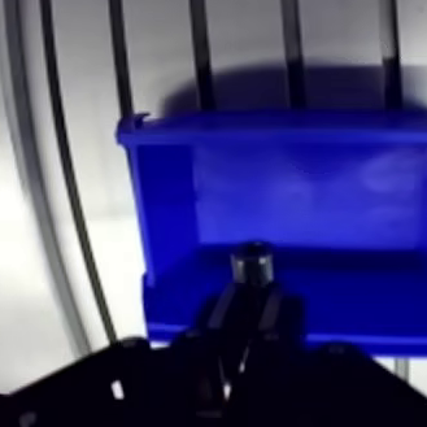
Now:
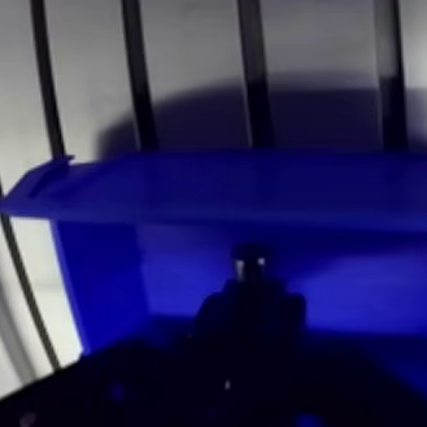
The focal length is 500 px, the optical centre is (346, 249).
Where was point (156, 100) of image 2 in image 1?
[215, 73]
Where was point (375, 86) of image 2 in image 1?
[380, 64]
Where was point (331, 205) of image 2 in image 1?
[365, 126]
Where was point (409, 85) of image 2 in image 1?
[403, 62]
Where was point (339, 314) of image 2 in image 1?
[351, 234]
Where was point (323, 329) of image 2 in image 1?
[339, 247]
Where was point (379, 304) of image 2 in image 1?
[382, 225]
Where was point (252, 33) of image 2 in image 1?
[290, 25]
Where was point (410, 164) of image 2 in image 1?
[406, 114]
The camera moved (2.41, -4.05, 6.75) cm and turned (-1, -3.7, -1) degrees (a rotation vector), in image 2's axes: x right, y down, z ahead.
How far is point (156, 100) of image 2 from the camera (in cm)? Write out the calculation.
Match in image 1: (215, 73)
Lens distortion: too large to triangulate
Depth ~ 18.3 cm
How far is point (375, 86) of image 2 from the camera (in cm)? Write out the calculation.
Match in image 1: (380, 64)
Lens distortion: too large to triangulate
Depth ~ 17.3 cm
